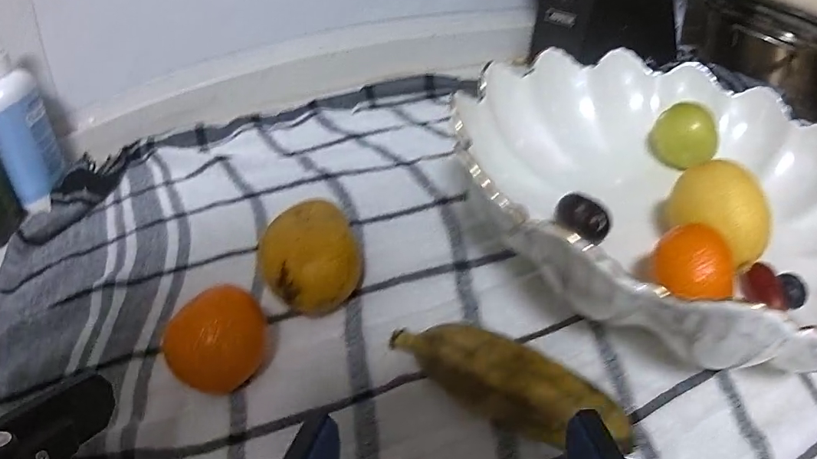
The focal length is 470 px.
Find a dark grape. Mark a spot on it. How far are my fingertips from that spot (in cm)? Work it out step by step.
Where the fingertips would meet: at (455, 424), depth ≈ 12.9 cm
Dark grape: at (579, 212), depth ≈ 22.7 cm
Forward = object depth - fingertip depth = 22.7 - 12.9 = 9.8 cm
Right of the fingertips ≈ 6.2 cm
Down from the fingertips ≈ -7.7 cm
Distance = sqrt(forward^2 + right^2 + down^2) = sqrt(9.8^2 + 6.2^2 + (-7.7)^2) = 13.9 cm
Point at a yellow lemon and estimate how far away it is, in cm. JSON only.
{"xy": [719, 195], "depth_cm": 19.7}
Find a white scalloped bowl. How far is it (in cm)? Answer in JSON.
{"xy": [549, 129], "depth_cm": 30.1}
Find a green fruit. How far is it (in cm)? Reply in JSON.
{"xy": [684, 129], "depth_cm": 28.0}
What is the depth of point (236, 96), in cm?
39.5
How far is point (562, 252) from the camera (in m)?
0.152
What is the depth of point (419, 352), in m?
0.187
